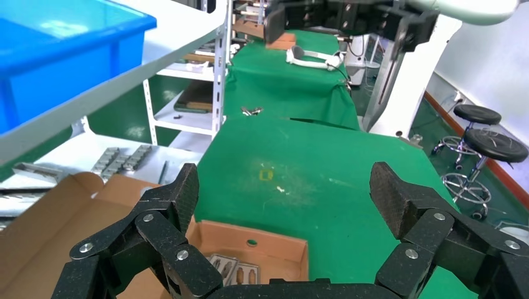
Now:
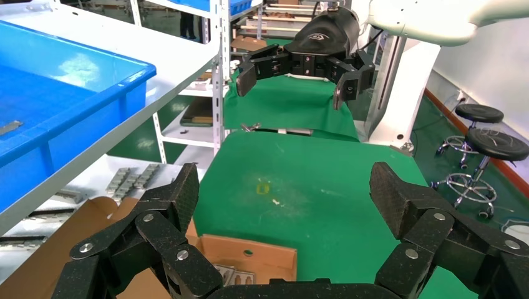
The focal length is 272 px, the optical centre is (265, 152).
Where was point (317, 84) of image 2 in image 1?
[320, 73]
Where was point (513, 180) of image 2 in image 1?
[506, 183]
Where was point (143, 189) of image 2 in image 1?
[133, 171]
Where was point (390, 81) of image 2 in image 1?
[393, 77]
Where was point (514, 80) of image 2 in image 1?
[513, 82]
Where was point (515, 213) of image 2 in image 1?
[507, 215]
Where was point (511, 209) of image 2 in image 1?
[504, 211]
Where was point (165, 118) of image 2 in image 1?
[158, 103]
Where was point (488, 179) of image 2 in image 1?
[482, 180]
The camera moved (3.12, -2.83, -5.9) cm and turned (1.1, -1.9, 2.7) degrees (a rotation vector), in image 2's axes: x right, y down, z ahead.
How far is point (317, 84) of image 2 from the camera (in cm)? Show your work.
Same point in image 1: (320, 73)
Lens distortion: small
Corrected for the turn = (320, 73) rotated by (-1.1, 1.9, -2.7) degrees = (325, 75)
Parallax in y = 75 - 84 = -9 px, too small to triangulate
Depth by eye ≈ 141.7 cm
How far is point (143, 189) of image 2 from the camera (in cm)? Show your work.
Same point in image 1: (133, 171)
Lens distortion: small
Corrected for the turn = (133, 171) rotated by (-1.1, 1.9, -2.7) degrees = (145, 182)
Parallax in y = 182 - 189 = -7 px, too small to triangulate
Depth by eye ≈ 82.8 cm
